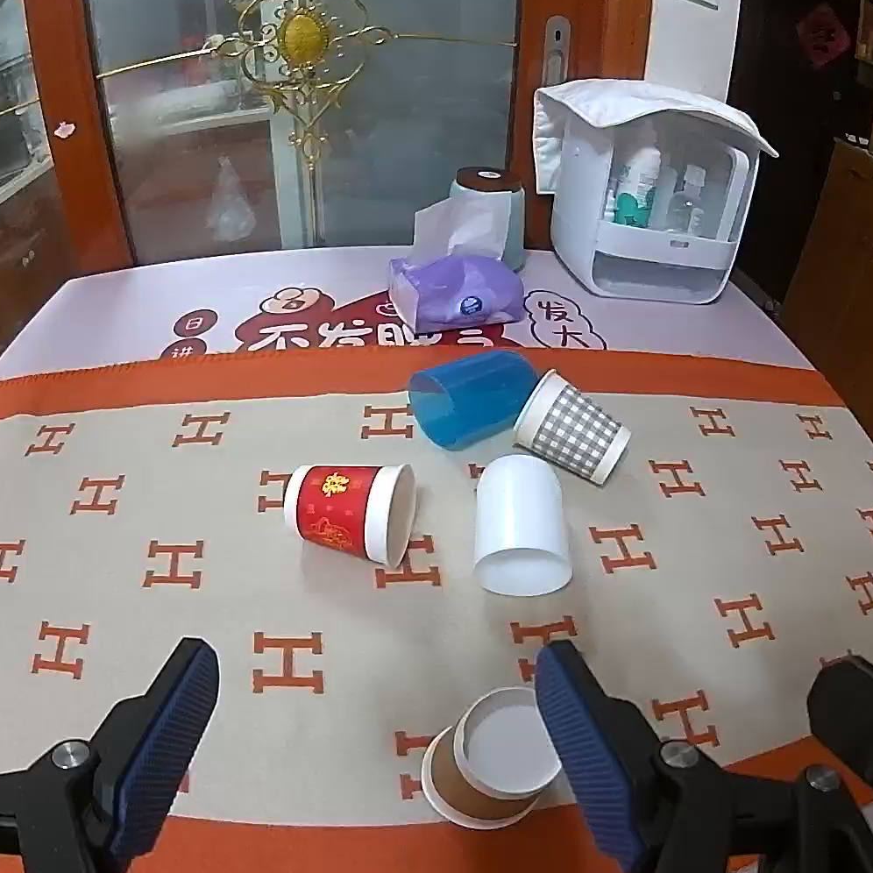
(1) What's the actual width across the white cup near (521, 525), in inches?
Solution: 2.5
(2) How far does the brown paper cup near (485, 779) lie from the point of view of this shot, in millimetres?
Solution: 223
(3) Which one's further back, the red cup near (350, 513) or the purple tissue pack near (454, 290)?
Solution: purple tissue pack
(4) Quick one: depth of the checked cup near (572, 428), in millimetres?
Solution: 416
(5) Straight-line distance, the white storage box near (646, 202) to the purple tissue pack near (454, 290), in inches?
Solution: 12.2
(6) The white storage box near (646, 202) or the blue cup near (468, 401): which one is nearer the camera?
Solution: blue cup
